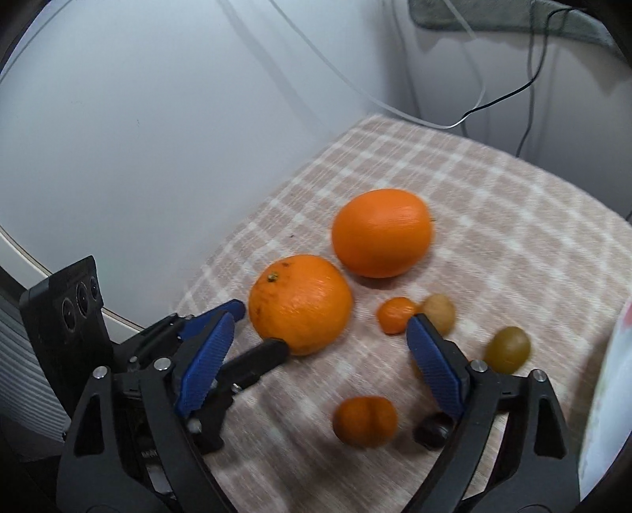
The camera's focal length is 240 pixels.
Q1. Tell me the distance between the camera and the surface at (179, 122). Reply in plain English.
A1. The distance from the camera to the surface at (179, 122) is 192 millimeters.

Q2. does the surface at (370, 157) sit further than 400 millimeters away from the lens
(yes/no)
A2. no

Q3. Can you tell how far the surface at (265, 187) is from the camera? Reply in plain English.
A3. The surface at (265, 187) has a depth from the camera of 292 millimeters.

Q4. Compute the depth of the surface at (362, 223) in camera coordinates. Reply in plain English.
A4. In this image, the depth of the surface at (362, 223) is roughly 133 millimeters.

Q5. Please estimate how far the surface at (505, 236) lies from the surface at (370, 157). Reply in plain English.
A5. The distance from the surface at (505, 236) to the surface at (370, 157) is 152 millimeters.

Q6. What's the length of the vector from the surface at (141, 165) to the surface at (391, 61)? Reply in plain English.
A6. Going straight from the surface at (141, 165) to the surface at (391, 61) covers 392 millimeters.

